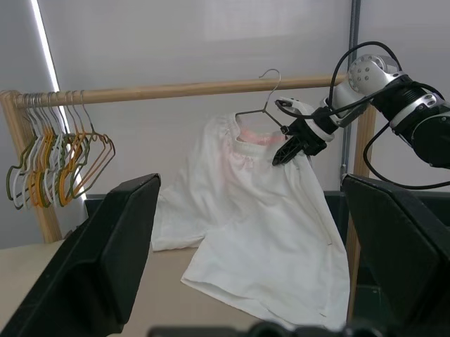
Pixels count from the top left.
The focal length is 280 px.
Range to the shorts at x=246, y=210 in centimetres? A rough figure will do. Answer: 58 cm
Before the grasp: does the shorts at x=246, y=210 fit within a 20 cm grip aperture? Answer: No
